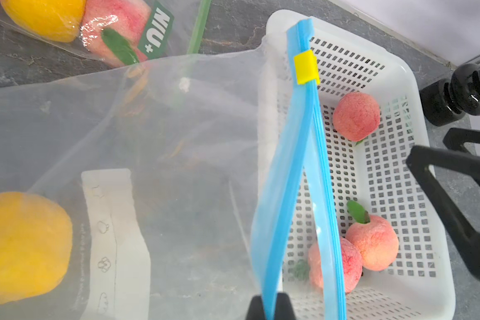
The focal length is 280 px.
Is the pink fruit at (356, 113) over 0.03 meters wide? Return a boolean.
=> True
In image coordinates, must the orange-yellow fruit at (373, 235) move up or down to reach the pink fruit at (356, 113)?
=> up
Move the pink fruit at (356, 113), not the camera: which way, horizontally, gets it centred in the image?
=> left
